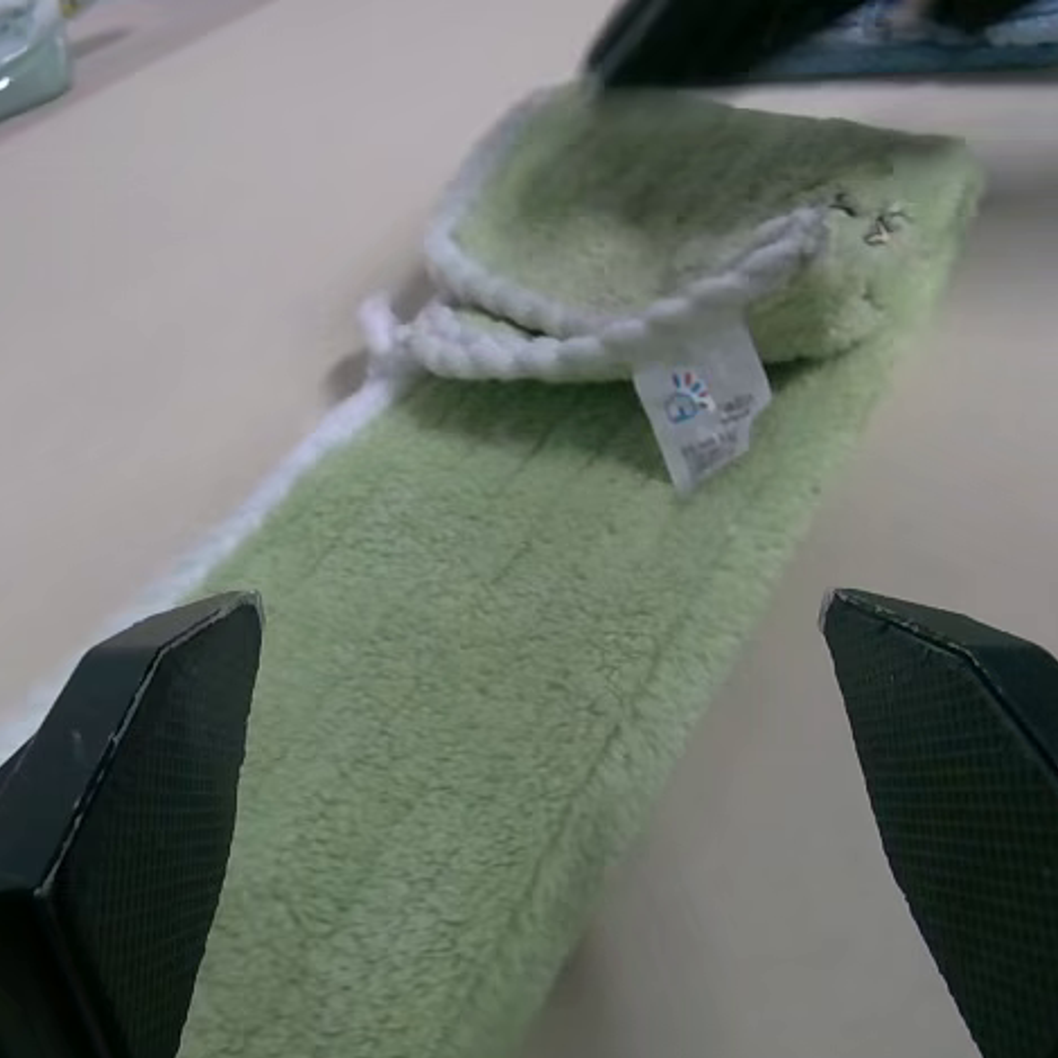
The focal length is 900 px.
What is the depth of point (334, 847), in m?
0.14
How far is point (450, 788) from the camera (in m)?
0.14
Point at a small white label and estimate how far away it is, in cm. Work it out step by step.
Position in the image: (702, 416)
Endpoints: (685, 344), (732, 459)
Apparent size = √((732 − 685)² + (459 − 344)²) = 124 px
Real size ≈ 2.5 cm
Depth = focal length × real size / apparent size = 900 × 2.5 / 124 = 18.1 cm
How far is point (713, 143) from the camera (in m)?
0.21
